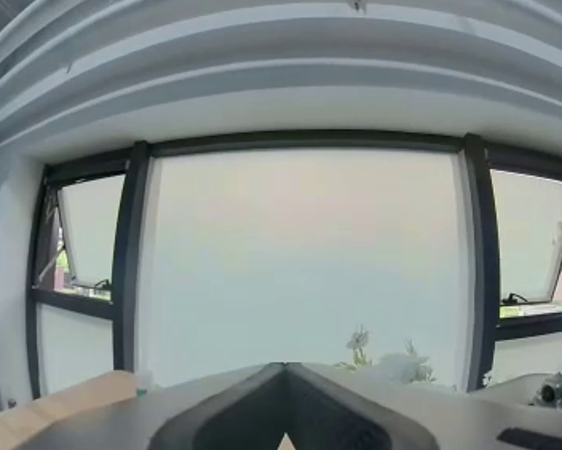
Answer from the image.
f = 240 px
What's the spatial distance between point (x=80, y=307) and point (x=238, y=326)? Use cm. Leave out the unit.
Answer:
92.0
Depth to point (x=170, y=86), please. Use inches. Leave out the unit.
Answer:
34.7
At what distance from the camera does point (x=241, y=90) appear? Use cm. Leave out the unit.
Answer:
82.3
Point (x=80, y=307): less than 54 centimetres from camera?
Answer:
No.
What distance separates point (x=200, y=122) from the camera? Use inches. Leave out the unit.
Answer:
39.4
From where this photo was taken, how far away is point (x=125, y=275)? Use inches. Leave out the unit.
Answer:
39.5
